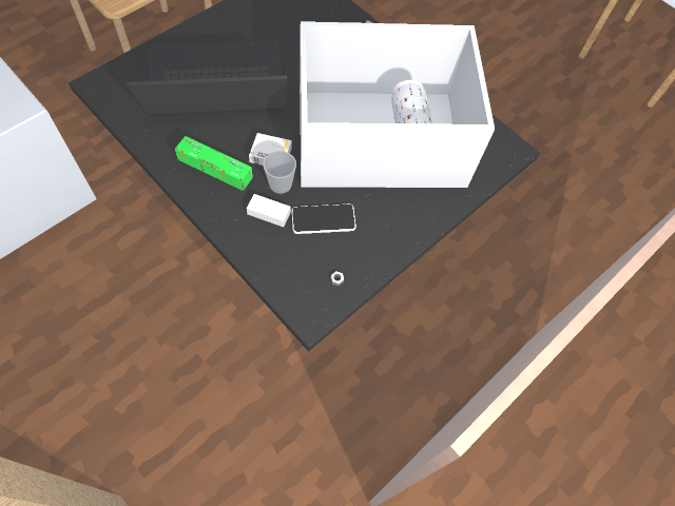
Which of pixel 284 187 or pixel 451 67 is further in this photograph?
pixel 451 67

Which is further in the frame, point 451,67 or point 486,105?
point 451,67

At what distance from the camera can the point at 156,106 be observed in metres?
1.398

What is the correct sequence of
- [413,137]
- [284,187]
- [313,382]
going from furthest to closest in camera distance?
[313,382] > [284,187] > [413,137]

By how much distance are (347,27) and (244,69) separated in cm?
32.9

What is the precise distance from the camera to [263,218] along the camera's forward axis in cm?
133.8

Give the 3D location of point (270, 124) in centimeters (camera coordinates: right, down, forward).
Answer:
(-16.7, -31.9, 146.8)

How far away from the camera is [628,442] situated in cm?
194.9

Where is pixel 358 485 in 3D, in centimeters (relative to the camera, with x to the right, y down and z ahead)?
(6.4, 72.4, 183.5)

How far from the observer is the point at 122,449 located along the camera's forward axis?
1.839m

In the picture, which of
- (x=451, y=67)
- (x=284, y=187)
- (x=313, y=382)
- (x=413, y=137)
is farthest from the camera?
(x=313, y=382)

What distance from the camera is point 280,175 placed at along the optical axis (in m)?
1.397

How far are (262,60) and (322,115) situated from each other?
9.12 inches

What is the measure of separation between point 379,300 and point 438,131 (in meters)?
0.996

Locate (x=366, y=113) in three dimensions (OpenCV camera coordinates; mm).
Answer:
(74, -356, 1501)

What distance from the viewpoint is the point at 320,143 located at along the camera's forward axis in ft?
4.088

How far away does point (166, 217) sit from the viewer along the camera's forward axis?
222.1 centimetres

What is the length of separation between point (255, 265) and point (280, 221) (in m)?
0.113

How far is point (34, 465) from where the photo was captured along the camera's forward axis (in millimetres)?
1802

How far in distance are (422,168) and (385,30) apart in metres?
0.327

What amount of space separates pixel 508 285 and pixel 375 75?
1054 millimetres

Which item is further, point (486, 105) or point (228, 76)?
point (228, 76)

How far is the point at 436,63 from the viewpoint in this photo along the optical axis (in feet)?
4.746
